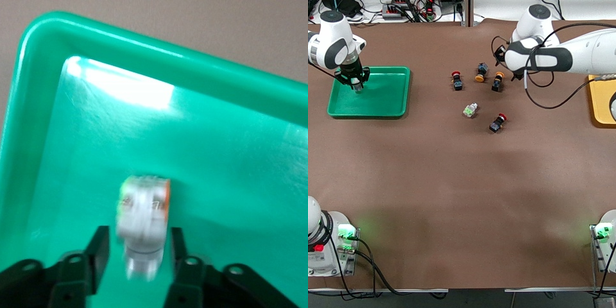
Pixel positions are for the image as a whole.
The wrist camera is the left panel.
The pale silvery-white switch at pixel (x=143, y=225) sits 2.1 centimeters from the gripper's fingertips.
